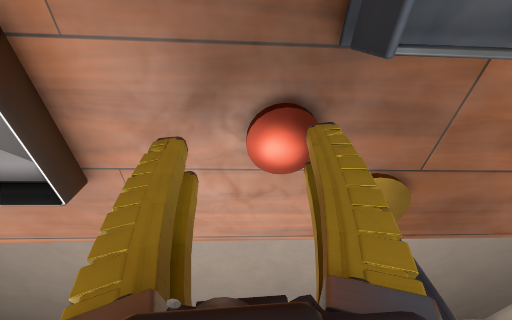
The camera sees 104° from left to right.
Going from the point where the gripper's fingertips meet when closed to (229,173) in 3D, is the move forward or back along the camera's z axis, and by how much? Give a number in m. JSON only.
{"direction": "forward", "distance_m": 0.076}

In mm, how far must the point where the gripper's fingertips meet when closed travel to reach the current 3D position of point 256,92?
64

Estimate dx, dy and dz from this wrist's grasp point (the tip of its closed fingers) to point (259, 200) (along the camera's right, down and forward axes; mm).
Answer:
(10, 50, 102)

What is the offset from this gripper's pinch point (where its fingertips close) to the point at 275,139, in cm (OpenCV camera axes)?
(2.3, -1.8, 3.1)

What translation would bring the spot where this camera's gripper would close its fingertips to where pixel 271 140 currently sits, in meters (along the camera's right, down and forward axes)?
(0.019, -0.017, 0.032)

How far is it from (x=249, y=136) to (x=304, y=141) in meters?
0.050

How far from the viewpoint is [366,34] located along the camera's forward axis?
0.382 feet

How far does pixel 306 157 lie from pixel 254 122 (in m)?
0.060

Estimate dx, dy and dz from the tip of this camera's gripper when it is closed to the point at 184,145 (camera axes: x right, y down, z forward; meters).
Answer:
(-0.043, -0.009, -0.011)

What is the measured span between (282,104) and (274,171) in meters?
0.067

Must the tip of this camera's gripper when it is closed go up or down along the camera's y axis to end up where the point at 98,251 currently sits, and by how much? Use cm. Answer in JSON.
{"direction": "down", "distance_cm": 3.1}

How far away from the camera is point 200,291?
221.2cm

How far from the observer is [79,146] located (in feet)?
0.648

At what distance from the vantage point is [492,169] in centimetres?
23.3

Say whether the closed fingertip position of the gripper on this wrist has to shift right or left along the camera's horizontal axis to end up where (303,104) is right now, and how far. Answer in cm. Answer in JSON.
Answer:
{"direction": "right", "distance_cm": 4.8}

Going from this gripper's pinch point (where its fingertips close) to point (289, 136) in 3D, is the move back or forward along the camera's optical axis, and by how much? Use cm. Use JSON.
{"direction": "forward", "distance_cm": 3.0}

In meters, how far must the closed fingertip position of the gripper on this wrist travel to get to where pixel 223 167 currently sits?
0.078

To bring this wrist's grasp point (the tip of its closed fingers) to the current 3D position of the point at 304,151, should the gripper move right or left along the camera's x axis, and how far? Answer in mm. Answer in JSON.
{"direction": "right", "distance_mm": 50}

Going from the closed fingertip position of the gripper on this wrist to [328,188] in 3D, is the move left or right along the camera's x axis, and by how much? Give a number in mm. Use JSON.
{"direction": "right", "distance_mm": 36}

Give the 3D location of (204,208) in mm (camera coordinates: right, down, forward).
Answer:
(-64, 61, 253)
